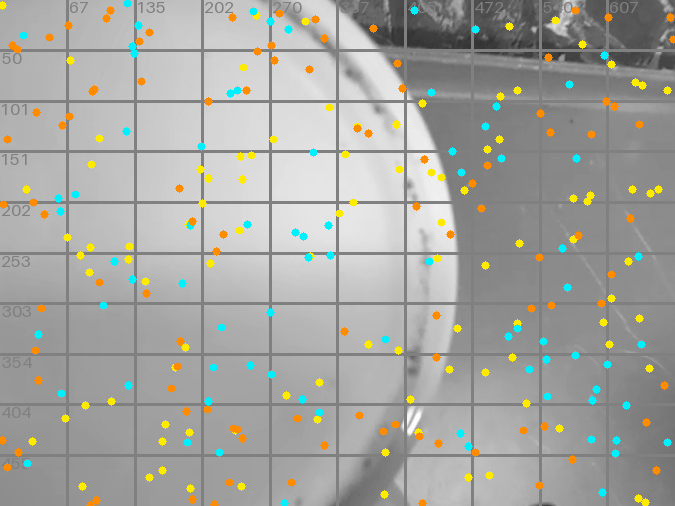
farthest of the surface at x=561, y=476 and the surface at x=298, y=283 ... The surface at x=561, y=476.
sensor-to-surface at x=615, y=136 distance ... 16.5cm.
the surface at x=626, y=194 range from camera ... 16.7cm.
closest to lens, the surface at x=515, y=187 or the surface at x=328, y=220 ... The surface at x=328, y=220.
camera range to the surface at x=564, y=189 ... 16.2cm.
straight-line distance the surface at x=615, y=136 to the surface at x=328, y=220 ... 14.2cm.
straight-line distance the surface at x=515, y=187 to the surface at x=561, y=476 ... 9.2cm.
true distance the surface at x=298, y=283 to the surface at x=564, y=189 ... 12.7cm.
